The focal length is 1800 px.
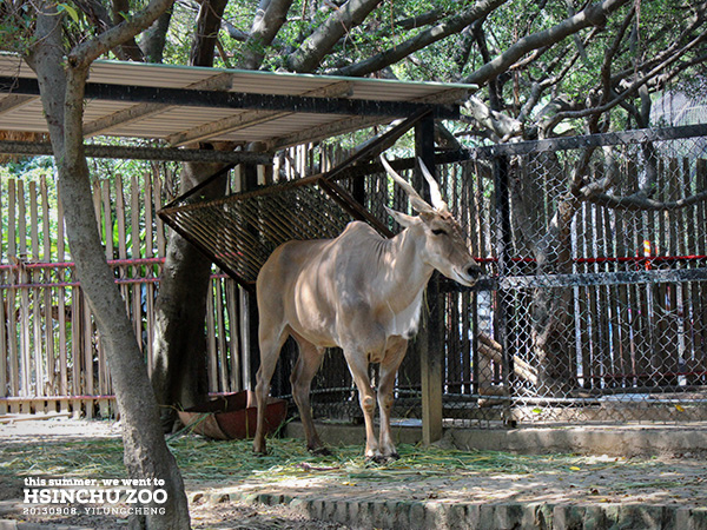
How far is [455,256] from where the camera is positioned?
13367 millimetres

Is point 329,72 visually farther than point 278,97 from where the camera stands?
Yes

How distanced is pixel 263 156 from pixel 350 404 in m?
3.06

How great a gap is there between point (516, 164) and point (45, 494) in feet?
21.8

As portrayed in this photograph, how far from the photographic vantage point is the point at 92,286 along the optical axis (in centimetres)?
990

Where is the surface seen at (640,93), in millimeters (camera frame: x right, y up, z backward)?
(3841, 2295, -24138)

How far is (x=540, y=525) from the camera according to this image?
32.1ft

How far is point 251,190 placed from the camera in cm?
1618

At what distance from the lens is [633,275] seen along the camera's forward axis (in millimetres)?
13573

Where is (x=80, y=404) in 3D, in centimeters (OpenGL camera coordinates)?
(-318, -163, -2104)

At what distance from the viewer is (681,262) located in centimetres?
2002

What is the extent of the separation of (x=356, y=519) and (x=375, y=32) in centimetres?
1350

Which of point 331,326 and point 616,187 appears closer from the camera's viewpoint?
point 331,326

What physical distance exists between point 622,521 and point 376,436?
5.89 m

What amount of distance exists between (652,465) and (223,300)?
8.59 meters

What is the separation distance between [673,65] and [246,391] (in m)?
12.5

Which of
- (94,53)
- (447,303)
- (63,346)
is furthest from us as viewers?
(63,346)

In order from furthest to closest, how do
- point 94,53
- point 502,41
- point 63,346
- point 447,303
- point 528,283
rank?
point 502,41, point 63,346, point 447,303, point 528,283, point 94,53

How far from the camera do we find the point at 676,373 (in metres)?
19.3

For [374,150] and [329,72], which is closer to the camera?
[374,150]

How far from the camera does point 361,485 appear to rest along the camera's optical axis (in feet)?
39.3

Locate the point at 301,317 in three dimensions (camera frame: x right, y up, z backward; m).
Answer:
(-0.44, -0.44, -15.28)

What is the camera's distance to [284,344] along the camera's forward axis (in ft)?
58.6
